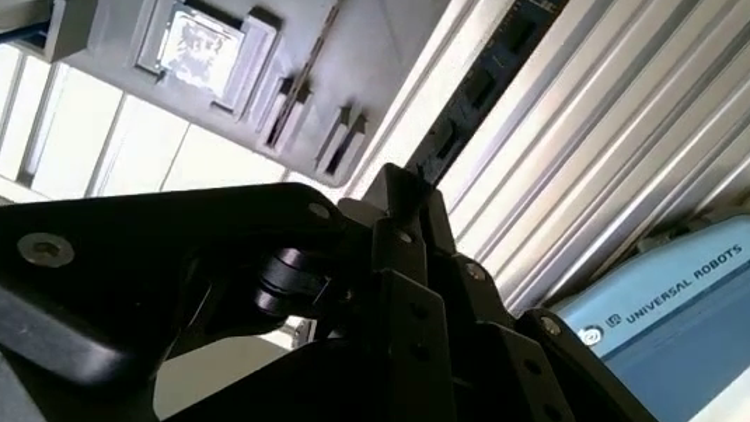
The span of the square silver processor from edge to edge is 3.7 cm.
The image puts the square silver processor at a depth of 28.5 cm.
